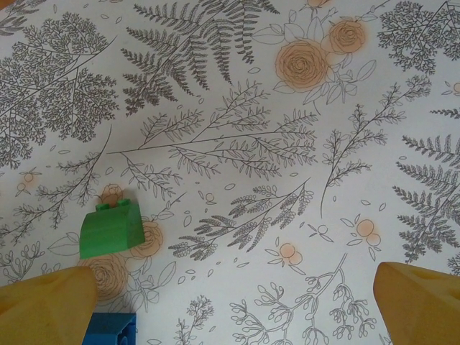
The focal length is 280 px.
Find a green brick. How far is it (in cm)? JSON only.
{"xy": [111, 227], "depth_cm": 18.0}
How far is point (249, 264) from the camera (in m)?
0.200
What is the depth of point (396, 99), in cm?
20.7
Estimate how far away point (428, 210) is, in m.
0.198
